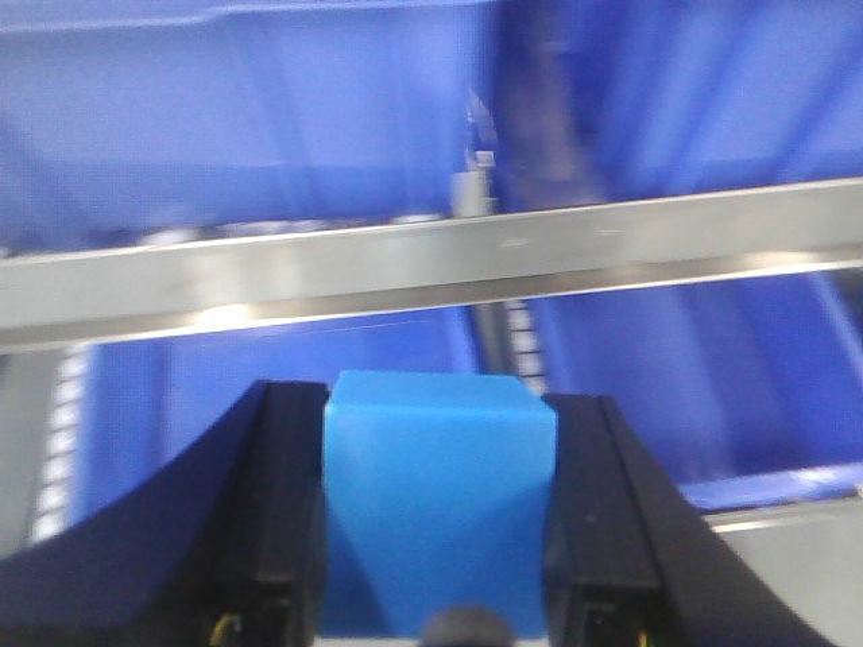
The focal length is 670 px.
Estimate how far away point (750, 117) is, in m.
0.378
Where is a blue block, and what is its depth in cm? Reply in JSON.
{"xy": [438, 458], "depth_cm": 9.3}
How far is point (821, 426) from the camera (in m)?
0.849
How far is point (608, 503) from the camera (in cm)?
8.5
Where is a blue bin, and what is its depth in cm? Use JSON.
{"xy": [181, 113], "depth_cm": 35.9}
